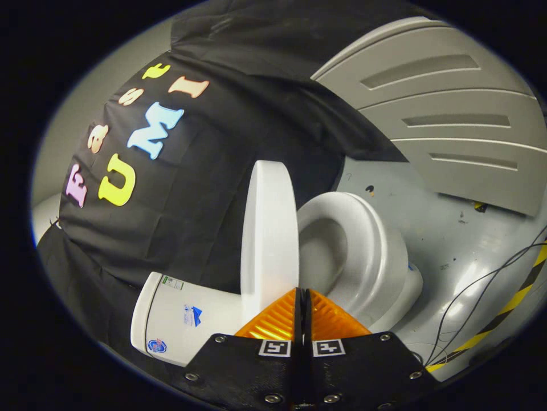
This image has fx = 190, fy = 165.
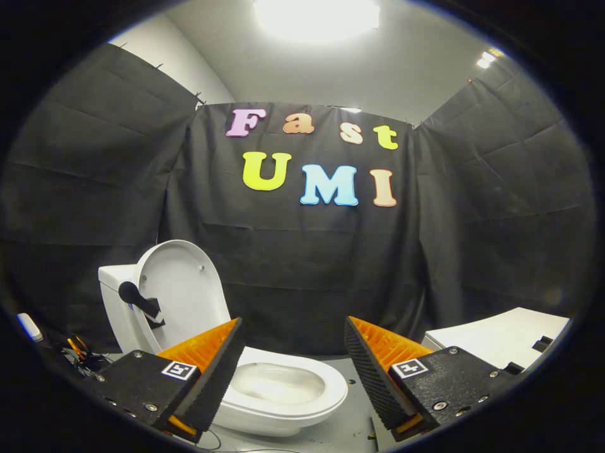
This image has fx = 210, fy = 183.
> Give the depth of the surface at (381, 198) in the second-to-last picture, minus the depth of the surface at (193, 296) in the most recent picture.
0.09 m
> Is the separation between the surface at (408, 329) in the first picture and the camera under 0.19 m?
no
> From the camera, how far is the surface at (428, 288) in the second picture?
0.85 m
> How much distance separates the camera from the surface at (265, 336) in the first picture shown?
0.08 m
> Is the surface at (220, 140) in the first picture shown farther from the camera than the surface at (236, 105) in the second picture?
no
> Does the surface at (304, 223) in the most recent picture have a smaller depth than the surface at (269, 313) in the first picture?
no
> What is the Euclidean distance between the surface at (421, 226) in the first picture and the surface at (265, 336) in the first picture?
0.55 m
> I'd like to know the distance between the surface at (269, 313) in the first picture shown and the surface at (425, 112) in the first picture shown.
0.32 m
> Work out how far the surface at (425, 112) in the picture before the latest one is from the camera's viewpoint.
0.16 m
